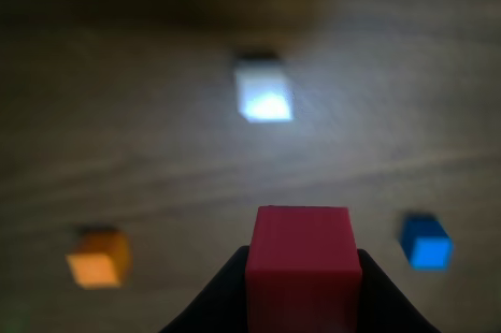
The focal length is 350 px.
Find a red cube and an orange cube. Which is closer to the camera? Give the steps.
Red cube: pixel (303, 272), depth ≈ 7.8 cm
Orange cube: pixel (98, 259), depth ≈ 23.7 cm
Compare the depths: 7.8 < 23.7
Closer to the camera: red cube
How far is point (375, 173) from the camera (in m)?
0.251
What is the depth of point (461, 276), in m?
0.301
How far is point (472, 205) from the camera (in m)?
0.270
